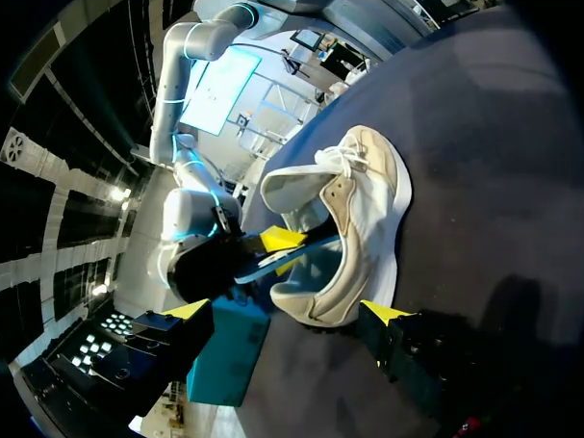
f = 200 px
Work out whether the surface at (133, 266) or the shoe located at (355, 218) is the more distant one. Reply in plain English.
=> The surface at (133, 266) lies farther out.
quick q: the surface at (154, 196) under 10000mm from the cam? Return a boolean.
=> true
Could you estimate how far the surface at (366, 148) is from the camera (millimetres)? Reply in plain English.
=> It's roughly 233mm from the lens.
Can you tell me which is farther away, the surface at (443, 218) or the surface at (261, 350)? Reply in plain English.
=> The surface at (261, 350) sits farther back.
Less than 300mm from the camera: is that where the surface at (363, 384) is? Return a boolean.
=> true
